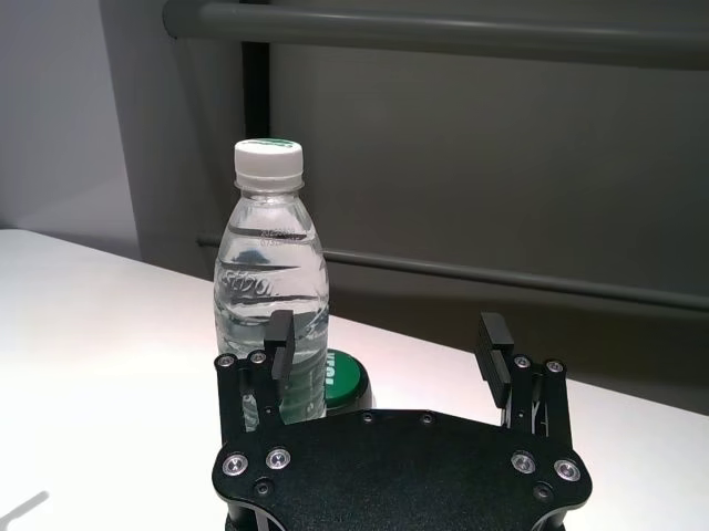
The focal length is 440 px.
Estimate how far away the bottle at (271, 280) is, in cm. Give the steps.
Real size: about 5.4 cm
Endpoints: (214, 280), (327, 280)
Size in the image = 327 - 214 = 113 px
Distance from the camera = focal length * real size / size in the image = 440 * 5.4 / 113 = 21.0 cm
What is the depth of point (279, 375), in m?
0.145
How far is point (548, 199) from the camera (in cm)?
76.1
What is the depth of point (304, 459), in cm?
10.3
